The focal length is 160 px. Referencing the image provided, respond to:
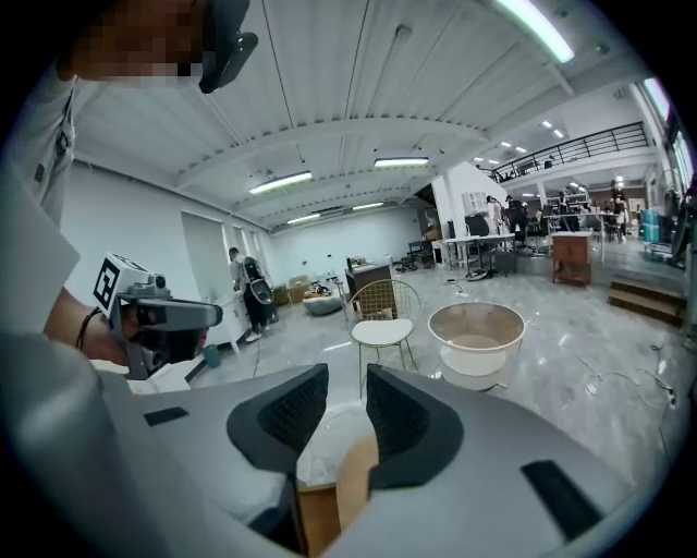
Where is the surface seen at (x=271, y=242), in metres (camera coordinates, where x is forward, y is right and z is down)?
(4.994, -2.550, -1.296)

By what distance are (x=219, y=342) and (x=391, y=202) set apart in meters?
5.997

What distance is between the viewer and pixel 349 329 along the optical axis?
7.291 ft

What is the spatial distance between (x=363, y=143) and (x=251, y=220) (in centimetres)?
371.6

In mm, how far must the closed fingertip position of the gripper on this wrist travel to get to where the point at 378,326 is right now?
1113

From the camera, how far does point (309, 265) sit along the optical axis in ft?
17.120

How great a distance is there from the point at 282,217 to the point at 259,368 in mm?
4400

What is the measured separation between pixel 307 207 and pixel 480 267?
4947 mm

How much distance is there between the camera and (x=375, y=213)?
17.327 ft

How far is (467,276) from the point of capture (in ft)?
9.493

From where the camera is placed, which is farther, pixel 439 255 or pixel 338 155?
pixel 439 255

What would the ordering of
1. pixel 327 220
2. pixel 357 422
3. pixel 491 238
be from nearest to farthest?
pixel 357 422, pixel 491 238, pixel 327 220

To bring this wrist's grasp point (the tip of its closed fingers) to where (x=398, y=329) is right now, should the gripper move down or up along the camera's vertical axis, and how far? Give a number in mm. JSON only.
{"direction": "down", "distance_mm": 259}

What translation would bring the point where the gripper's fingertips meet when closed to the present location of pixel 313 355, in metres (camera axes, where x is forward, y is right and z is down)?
(1.651, -0.411, 0.787)

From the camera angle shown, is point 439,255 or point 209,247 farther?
point 439,255

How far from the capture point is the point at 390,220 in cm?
538.2

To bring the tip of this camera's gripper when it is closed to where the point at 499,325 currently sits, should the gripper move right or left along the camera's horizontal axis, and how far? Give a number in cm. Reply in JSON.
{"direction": "right", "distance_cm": 107.1}

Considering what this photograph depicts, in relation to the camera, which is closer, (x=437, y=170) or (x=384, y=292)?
(x=384, y=292)

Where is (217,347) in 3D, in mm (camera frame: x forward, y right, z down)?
(2291, -2307, 1132)

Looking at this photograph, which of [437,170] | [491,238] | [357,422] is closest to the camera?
[357,422]

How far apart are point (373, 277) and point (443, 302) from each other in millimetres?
1234

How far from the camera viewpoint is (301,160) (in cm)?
257.4

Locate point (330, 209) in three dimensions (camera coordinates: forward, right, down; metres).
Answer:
(4.995, -0.618, -2.322)

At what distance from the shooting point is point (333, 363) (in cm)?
154.8

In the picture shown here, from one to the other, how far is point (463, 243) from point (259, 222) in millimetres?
5699

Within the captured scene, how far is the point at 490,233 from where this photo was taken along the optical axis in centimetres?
314.6

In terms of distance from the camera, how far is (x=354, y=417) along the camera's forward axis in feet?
2.945
